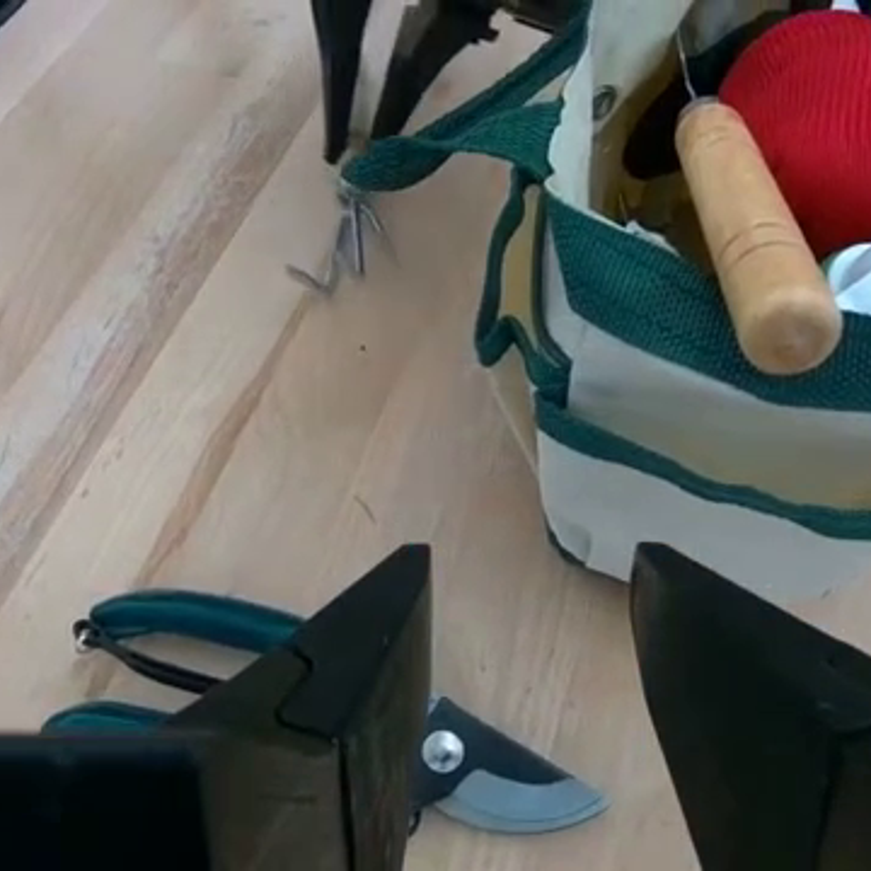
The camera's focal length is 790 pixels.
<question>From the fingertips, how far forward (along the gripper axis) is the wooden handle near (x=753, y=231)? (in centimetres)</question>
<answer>5.2</answer>
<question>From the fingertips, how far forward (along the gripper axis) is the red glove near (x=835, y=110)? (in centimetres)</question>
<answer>10.8</answer>
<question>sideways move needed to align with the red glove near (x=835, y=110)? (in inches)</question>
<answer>right: 3.2</answer>
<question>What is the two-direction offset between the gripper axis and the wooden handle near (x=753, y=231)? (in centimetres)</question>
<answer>right: 4.5 / up: 4.2</answer>
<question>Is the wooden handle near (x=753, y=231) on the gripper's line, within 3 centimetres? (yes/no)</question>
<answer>no</answer>
